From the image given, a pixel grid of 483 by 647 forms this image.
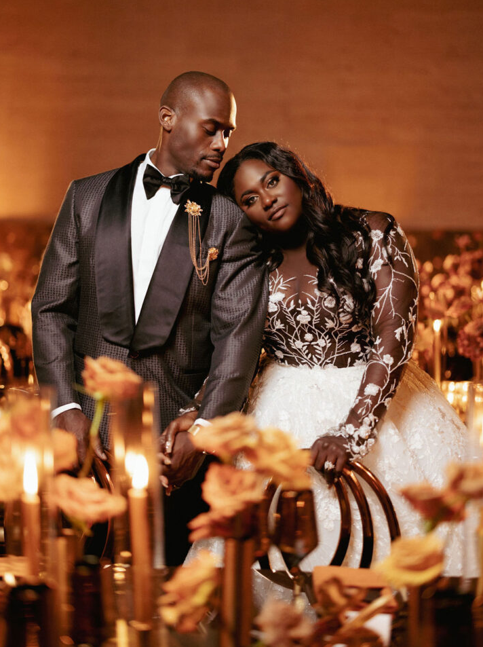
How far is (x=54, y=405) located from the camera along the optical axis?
2.10 metres

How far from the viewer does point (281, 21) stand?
573 cm

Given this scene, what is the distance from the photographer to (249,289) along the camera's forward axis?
2.14 meters

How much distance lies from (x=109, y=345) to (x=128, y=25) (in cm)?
423

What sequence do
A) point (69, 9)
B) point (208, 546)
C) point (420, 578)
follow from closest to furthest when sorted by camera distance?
point (420, 578) < point (208, 546) < point (69, 9)

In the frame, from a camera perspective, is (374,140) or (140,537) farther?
(374,140)

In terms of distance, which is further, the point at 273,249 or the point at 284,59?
the point at 284,59

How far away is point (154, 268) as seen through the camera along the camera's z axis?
7.10 feet

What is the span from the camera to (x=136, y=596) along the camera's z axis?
880mm

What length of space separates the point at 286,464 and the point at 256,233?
139cm

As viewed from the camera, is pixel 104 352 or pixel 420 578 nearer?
pixel 420 578

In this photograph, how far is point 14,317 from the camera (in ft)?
17.0

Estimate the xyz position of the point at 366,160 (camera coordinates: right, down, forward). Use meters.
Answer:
(0.93, -1.20, 5.86)

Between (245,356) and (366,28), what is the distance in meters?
4.39

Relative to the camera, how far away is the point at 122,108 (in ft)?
18.9

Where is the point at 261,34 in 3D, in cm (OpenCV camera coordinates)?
(14, -208, 573)

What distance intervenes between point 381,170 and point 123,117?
193 cm

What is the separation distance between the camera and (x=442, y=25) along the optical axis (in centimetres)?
577

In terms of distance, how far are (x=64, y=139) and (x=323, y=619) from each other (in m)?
5.31

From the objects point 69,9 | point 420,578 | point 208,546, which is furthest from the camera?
point 69,9

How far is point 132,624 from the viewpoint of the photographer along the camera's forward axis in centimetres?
106

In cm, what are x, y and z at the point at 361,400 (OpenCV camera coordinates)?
(30, 19, 194)

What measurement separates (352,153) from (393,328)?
13.4ft
